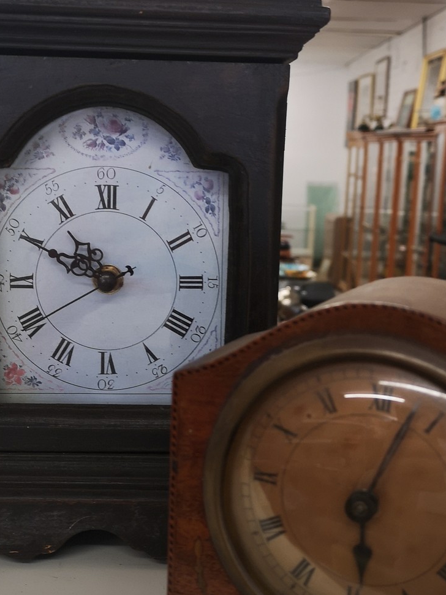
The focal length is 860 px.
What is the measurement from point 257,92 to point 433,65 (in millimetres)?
6823

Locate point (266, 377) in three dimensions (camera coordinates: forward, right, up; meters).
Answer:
(0.53, 0.03, -0.05)

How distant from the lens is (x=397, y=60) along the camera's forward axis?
27.9 feet

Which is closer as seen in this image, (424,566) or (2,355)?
(424,566)

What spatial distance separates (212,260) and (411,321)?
1.05 feet

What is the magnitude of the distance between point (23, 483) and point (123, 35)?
0.40 meters

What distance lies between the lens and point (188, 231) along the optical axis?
0.79 m

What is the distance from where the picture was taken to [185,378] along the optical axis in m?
0.56

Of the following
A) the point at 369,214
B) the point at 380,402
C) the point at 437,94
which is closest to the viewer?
the point at 380,402

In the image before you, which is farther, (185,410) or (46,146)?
(46,146)

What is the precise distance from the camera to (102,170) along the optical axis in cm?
78

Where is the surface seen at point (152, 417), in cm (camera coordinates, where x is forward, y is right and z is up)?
(79, -7, -11)

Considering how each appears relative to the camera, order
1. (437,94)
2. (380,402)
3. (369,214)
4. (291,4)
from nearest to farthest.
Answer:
(380,402) → (291,4) → (437,94) → (369,214)

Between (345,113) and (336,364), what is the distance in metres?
11.7

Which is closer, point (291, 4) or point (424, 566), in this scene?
point (424, 566)

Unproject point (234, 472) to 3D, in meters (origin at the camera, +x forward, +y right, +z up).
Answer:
(0.55, 0.01, -0.11)

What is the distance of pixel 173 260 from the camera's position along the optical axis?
791mm

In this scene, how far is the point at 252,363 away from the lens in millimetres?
542

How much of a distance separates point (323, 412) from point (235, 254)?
0.96ft

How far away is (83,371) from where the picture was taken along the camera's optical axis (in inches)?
31.7

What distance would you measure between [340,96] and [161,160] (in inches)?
453

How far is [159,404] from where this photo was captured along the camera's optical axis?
80 centimetres

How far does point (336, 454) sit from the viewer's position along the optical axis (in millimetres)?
517
